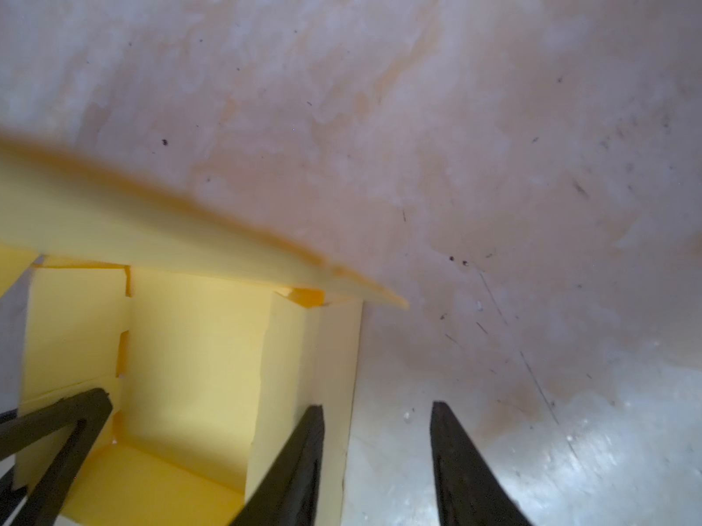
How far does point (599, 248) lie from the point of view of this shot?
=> 3.9 in
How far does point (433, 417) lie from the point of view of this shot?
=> 3.5 in
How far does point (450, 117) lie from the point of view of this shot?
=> 4.8 in
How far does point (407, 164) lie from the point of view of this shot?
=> 5.1 in
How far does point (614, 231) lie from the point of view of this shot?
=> 3.9 in
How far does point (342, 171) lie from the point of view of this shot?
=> 5.6 in
